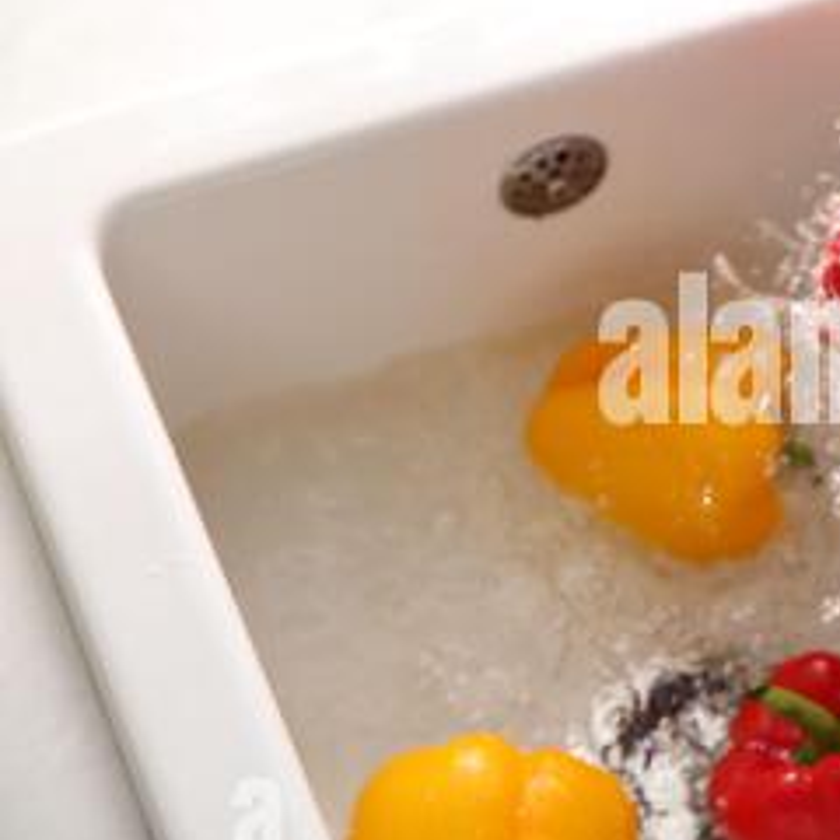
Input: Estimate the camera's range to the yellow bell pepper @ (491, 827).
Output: It's 36.9 inches away.
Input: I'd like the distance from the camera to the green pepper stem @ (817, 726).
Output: 38.1 inches or so.
